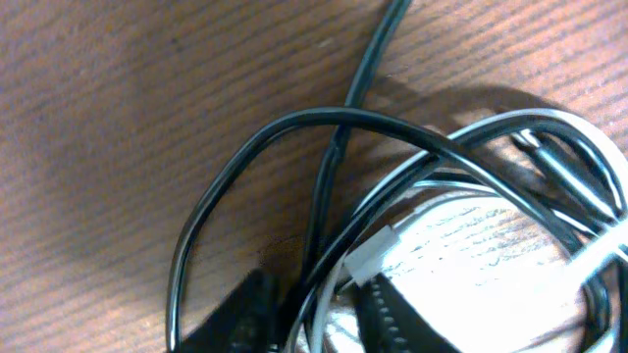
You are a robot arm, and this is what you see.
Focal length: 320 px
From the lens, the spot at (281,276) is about 97 millimeters away.
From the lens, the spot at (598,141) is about 85 millimeters away.
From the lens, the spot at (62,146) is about 88 millimeters away.
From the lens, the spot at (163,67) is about 83 millimeters away.
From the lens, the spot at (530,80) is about 84 millimeters away.
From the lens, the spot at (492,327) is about 101 millimeters away.
